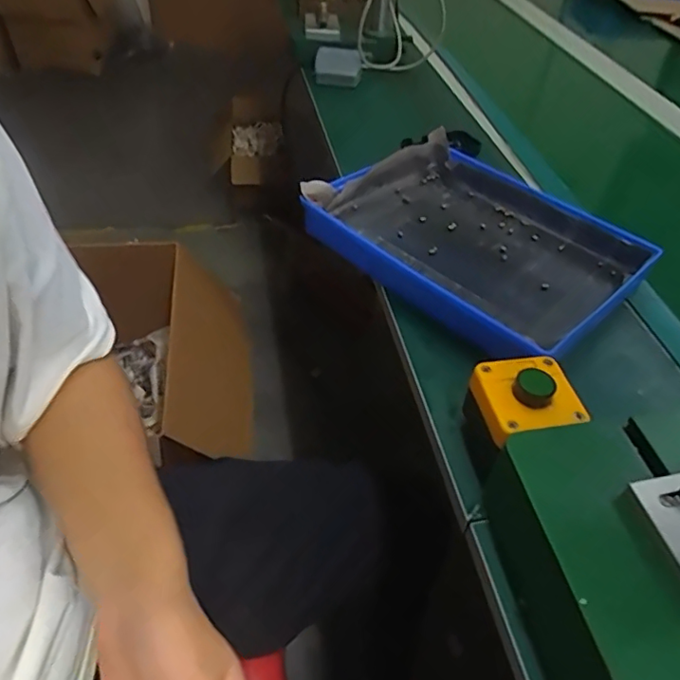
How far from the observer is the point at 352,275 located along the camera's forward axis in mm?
1439

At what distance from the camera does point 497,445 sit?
0.37m

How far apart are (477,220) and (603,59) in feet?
2.33

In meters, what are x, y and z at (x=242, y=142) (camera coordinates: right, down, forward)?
(-0.351, -0.716, 2.038)

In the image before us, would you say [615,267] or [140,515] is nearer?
[140,515]

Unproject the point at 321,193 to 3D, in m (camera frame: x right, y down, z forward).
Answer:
(-0.020, -0.165, 0.628)

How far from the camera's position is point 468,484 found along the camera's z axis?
402 millimetres

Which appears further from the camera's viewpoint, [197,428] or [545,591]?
[197,428]

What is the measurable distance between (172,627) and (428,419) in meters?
0.24

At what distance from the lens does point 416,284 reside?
20.54 inches

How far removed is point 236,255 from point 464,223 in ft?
4.13

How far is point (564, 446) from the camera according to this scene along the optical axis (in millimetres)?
353

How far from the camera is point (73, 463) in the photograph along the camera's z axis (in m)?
0.40

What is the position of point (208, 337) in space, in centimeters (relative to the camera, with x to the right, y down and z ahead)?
(-28.4, -0.5, 121.0)

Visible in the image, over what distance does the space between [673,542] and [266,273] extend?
57.16 inches

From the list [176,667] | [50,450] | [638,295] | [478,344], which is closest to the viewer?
[176,667]

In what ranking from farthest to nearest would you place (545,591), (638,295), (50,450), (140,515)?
(638,295) → (50,450) → (140,515) → (545,591)

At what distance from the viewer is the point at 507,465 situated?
0.34 m

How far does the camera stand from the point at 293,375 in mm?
1499

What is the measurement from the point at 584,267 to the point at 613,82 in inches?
25.04

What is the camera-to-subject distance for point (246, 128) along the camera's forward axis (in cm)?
211.7

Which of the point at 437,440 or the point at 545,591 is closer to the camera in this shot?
the point at 545,591

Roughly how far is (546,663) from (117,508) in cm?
28.7
